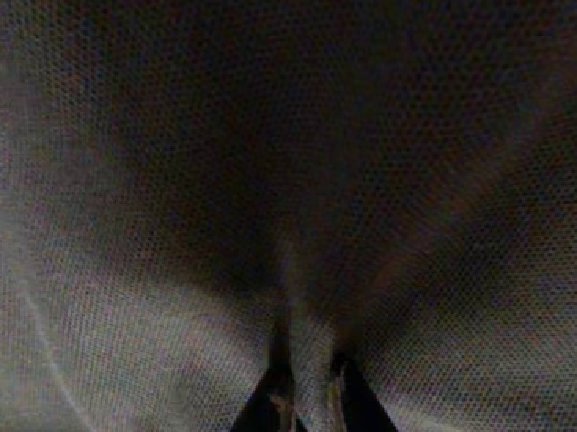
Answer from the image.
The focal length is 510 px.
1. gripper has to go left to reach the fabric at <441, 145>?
No
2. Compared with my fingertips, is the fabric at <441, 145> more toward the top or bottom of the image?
Top
